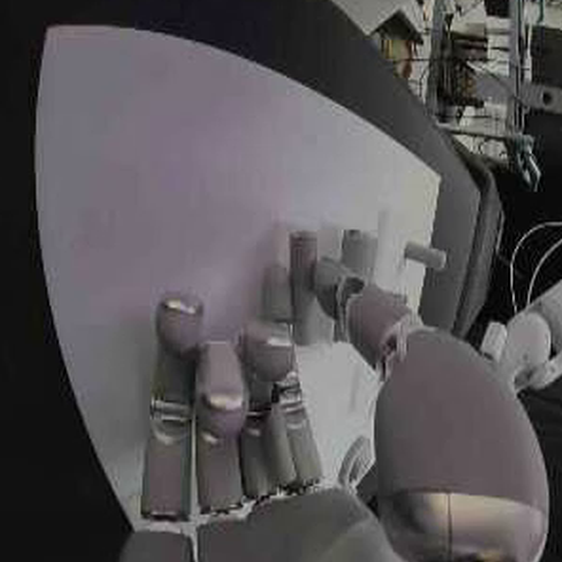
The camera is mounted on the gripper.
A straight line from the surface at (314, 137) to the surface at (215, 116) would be 2.4 inches long.
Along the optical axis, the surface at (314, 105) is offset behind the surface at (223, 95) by 1.3 inches.
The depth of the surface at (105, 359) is 3.8 inches.
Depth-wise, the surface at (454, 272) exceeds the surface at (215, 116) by 14.0 inches.
